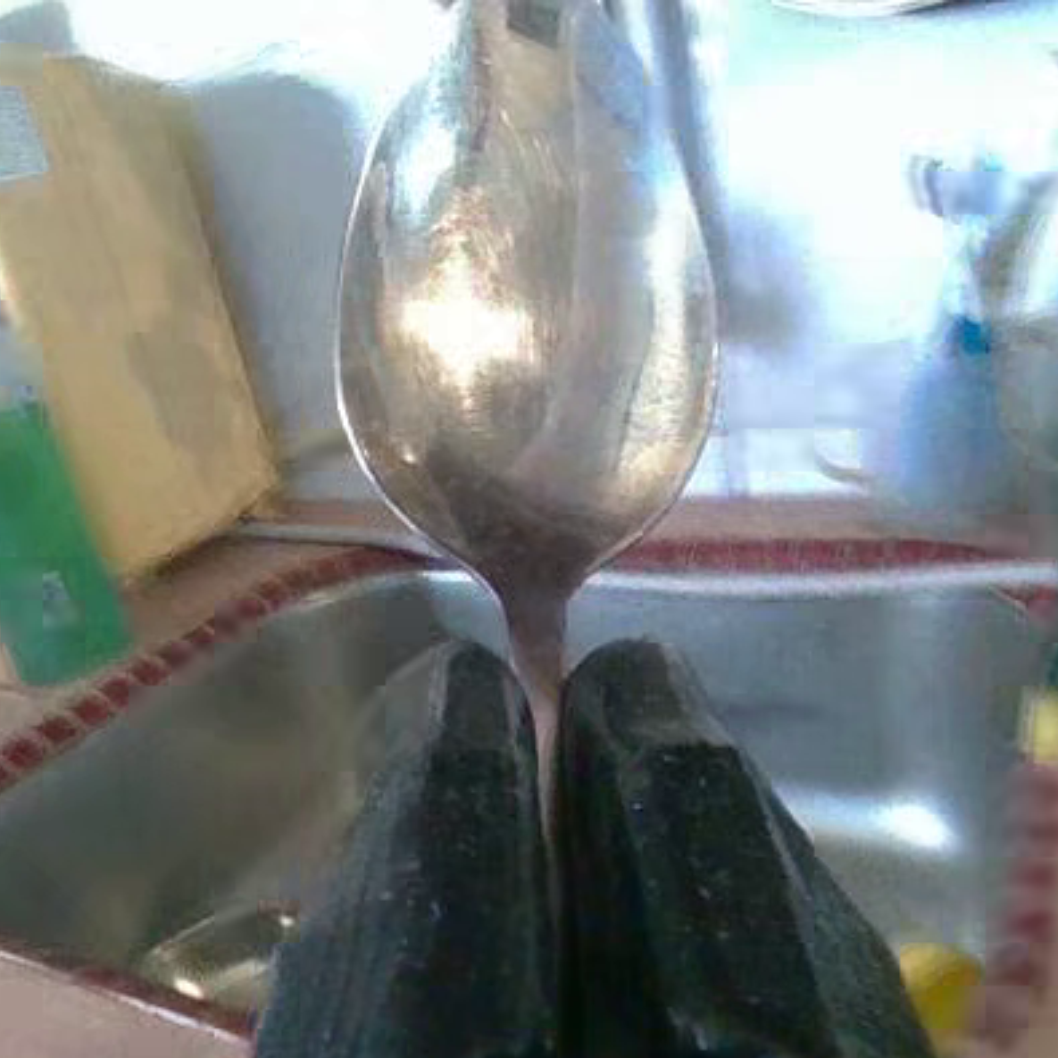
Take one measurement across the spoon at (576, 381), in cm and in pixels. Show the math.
Physical size ≈ 4.1 cm
Edge pixels: (341, 381), (713, 381)
Size in the image = 713 - 341 = 372 px
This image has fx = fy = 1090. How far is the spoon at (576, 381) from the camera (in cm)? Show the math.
Depth = focal length · physical size / size in the image = 1090 · 4.1 / 372 = 12.0 cm
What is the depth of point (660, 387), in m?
0.117
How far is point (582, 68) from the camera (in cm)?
11.6
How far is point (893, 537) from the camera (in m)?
0.485
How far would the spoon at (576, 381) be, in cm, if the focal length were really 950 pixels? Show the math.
Depth = focal length · physical size / size in the image = 950 · 4.1 / 372 = 10.5 cm
